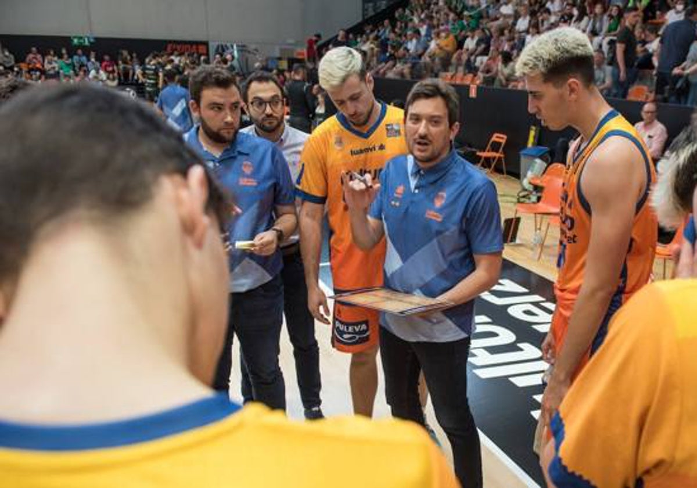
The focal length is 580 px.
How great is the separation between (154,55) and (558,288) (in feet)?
73.9

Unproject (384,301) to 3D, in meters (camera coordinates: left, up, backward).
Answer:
(-0.14, -0.22, -2.22)

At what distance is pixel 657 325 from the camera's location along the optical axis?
2.83 ft

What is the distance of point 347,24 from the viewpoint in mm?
25016

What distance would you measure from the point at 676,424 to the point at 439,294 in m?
1.48

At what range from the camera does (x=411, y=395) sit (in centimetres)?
267

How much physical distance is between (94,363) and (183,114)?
7395 millimetres

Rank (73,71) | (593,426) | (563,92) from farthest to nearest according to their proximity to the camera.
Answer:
(73,71), (563,92), (593,426)

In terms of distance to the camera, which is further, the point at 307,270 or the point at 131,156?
the point at 307,270

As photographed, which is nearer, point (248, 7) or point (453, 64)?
point (453, 64)

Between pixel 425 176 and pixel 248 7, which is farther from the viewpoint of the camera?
pixel 248 7

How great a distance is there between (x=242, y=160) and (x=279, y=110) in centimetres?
67

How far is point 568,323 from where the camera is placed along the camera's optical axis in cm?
206

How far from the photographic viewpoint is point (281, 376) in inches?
114

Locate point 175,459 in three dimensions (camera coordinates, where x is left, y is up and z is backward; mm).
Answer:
(156, -194, -522)

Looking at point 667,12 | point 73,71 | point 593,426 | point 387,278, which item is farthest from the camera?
point 73,71

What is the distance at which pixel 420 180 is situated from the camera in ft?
7.77

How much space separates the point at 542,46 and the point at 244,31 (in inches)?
977

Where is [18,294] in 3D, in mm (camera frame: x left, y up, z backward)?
(341, -52, -597)

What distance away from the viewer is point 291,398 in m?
3.58

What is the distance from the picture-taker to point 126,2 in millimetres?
23094

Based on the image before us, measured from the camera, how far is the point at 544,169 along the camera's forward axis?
27.1ft

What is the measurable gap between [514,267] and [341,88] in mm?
3606
